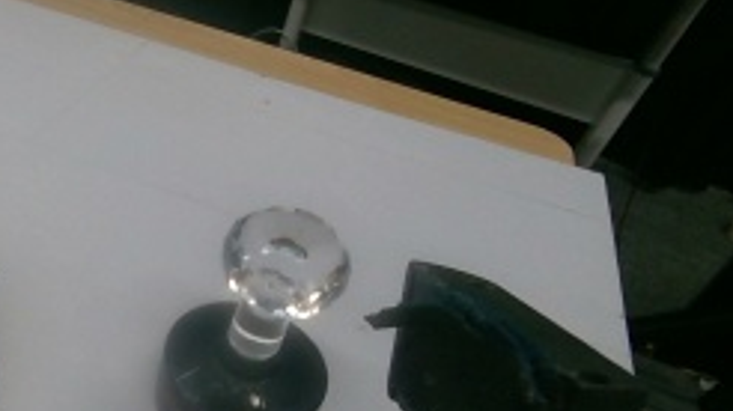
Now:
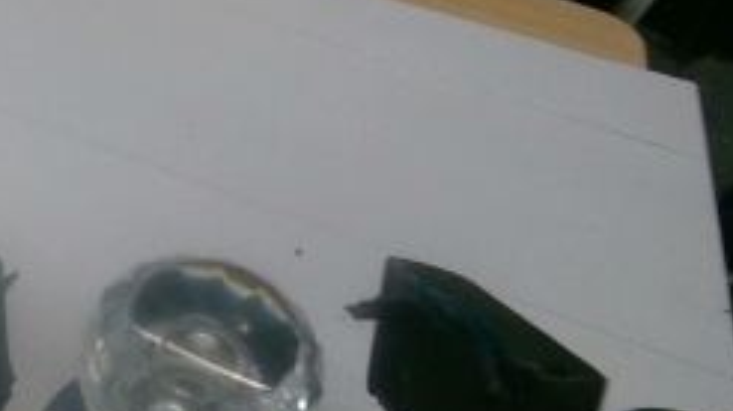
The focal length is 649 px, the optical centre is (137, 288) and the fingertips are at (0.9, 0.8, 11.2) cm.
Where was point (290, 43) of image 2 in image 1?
[309, 137]
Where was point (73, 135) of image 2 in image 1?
[157, 188]
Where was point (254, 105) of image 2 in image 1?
[285, 176]
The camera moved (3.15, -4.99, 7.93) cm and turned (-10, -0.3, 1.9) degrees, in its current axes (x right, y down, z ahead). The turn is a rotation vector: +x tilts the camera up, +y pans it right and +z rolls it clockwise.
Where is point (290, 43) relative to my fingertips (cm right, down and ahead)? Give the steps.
Same point in image 1: (309, 137)
Lens distortion: small
With the camera's turn undone = (309, 137) rotated by (10, 0.3, -1.9) degrees = (316, 5)
Disparity in y = 5 - 43 = -38 px
Pixels from centre = 5 - 288 = -283 px
Depth = (focal length × move down - pixels from centre × move ahead) / disparity = (649 × (-4.99) - (-283) × 7.93) / (-38) = (-3238.51 - (-2244.19)) / (-38) = -994.32 / (-38) = 26.2 cm
Right of the camera = (x - centre x) × depth / focal length = (290 - 137) × 26.2 / 649 = 6.2 cm
Down from the camera = (y - centre y) × depth / focal length = (43 - 288) × 26.2 / 649 = -9.9 cm
From the fingertips = (right, down, depth) - fingertips = (6.2, -9.9, 26.2) - (0.9, 0.8, 11.2) = (5.3, -10.7, 15.0) cm
Is that point where the fingertips would close? no
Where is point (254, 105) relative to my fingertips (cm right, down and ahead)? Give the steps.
Same point in image 1: (285, 176)
Lens distortion: small
With the camera's turn undone = (285, 176) rotated by (10, 0.3, -1.9) degrees = (290, 49)
Disparity in y = 49 - 105 = -56 px
Pixels from centre = 49 - 288 = -239 px
Depth = (focal length × move down - pixels from centre × move ahead) / disparity = (649 × (-4.99) - (-239) × 7.93) / (-56) = (-3238.51 - (-1895.27)) / (-56) = -1343.24 / (-56) = 24.0 cm
Right of the camera = (x - centre x) × depth / focal length = (254 - 137) × 24.0 / 649 = 4.3 cm
Down from the camera = (y - centre y) × depth / focal length = (105 - 288) × 24.0 / 649 = -6.8 cm
From the fingertips = (right, down, depth) - fingertips = (4.3, -6.8, 24.0) - (0.9, 0.8, 11.2) = (3.4, -7.6, 12.8) cm
Is that point where the fingertips would close? no
